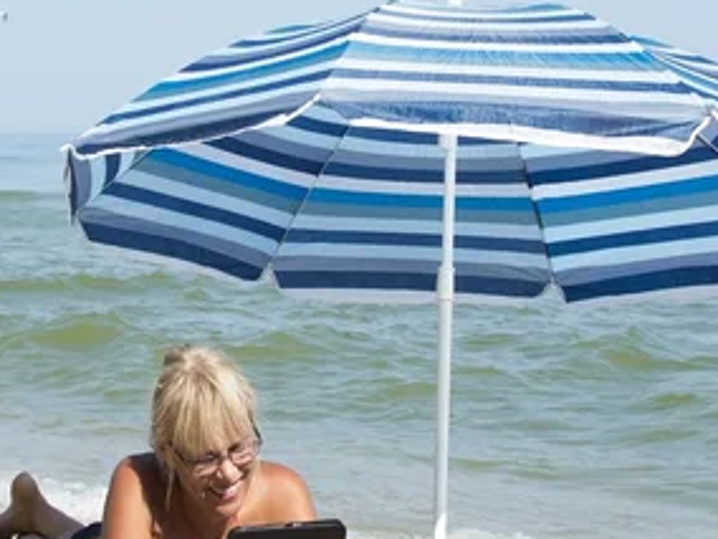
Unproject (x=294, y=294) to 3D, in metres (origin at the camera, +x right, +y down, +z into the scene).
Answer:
(-0.20, 0.08, 5.68)

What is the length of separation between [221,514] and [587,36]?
1.48 m

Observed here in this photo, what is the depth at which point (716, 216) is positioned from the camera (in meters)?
5.21

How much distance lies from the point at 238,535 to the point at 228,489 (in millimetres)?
195

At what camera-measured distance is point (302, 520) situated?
4.26 meters

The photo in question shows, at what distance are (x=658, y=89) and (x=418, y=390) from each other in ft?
22.2

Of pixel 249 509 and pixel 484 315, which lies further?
pixel 484 315

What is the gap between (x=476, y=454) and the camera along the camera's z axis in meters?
9.37

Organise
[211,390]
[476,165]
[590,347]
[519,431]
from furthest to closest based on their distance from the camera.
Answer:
[590,347]
[519,431]
[476,165]
[211,390]

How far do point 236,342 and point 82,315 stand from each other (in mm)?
1425

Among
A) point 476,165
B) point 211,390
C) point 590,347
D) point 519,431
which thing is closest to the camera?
point 211,390

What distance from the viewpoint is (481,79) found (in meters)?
4.11

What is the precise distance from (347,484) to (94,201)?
11.2 feet

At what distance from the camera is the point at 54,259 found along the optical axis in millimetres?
17552

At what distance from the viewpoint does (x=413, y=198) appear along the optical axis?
18.3 feet

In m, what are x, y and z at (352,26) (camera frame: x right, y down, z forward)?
(-0.02, -0.61, 4.48)

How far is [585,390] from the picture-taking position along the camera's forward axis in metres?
11.0

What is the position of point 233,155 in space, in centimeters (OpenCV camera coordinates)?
(-39, -35, 550)

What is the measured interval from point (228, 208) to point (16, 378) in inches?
242

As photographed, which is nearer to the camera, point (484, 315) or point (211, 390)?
point (211, 390)

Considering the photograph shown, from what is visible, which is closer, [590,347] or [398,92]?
[398,92]

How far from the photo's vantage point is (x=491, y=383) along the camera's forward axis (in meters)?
11.2

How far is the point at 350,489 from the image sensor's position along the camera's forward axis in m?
8.44
